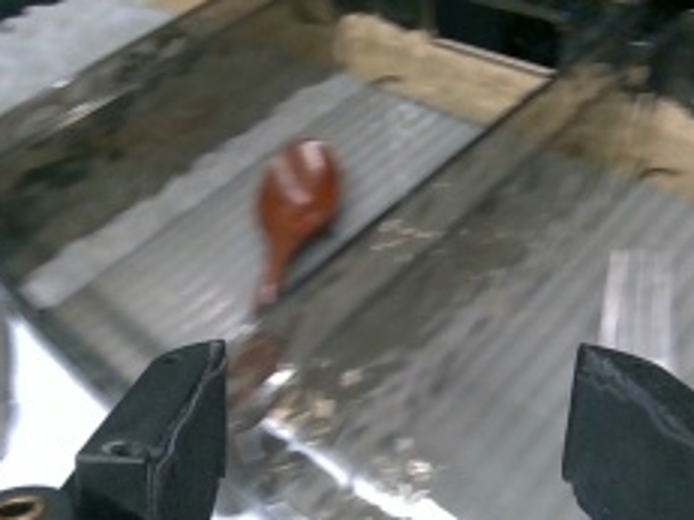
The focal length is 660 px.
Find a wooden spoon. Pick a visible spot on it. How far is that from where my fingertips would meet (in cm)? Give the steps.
Where the fingertips would meet: pixel (384, 378), depth ≈ 11.2 cm
Wooden spoon: pixel (298, 196), depth ≈ 30.7 cm
Ahead = object depth - fingertip depth = 30.7 - 11.2 = 19.5 cm
Right of the fingertips ≈ -2.5 cm
Down from the fingertips ≈ -7.4 cm
Total distance = sqrt(ahead^2 + right^2 + down^2) = sqrt(19.5^2 + (-2.5)^2 + (-7.4)^2) = 21.0 cm
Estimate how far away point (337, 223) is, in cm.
31.6
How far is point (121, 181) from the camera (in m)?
0.319
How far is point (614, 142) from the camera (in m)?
0.283
